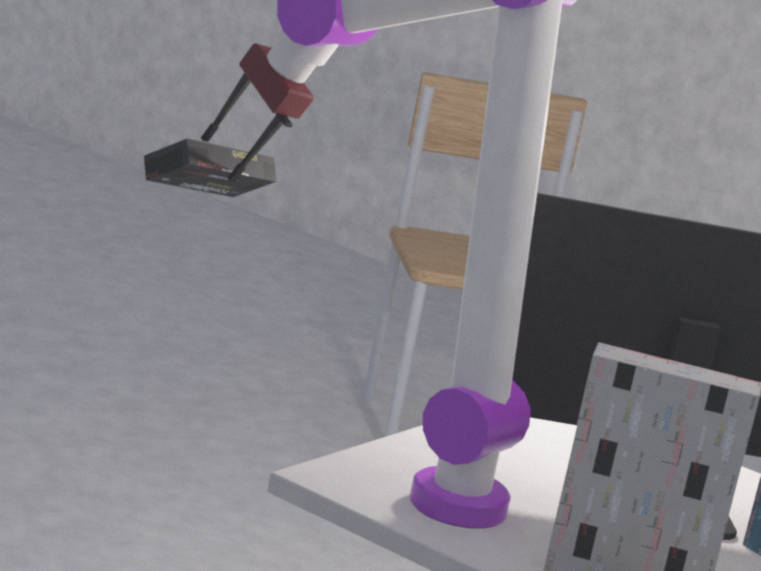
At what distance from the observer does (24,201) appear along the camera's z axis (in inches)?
231.38

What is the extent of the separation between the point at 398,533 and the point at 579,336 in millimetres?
394

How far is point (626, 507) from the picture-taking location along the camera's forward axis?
2221 millimetres

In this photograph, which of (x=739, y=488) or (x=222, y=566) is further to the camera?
(x=222, y=566)

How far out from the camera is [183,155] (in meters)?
2.507

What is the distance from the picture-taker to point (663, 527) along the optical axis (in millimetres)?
2216

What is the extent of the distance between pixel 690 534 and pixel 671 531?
0.023 m

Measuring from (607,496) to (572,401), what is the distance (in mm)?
309

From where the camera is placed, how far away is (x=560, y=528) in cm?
224.6

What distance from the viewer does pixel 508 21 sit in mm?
2247

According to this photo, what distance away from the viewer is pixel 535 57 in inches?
88.51

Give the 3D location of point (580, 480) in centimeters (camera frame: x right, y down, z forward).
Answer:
(24.5, 23.8, 222.6)

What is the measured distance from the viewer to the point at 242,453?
414.2cm

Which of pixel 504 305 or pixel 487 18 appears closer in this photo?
pixel 504 305

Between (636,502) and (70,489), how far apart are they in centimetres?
182.7

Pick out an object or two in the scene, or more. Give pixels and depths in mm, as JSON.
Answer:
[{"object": "box", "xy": [208, 168], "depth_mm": 2531}]

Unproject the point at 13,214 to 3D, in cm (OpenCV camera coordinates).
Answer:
(-115.2, -22.2, 570.7)

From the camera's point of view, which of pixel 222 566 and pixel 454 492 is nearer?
pixel 454 492
